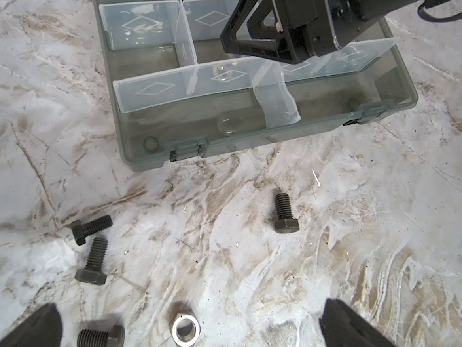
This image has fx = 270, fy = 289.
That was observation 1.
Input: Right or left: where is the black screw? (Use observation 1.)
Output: left
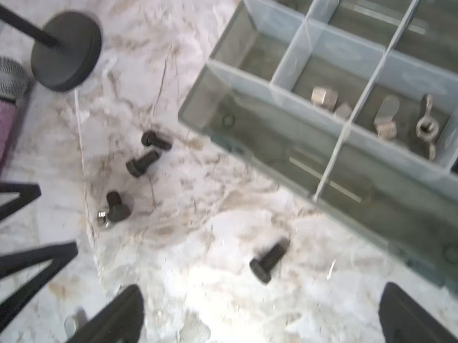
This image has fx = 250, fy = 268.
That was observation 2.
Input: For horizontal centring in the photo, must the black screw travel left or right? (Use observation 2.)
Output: right
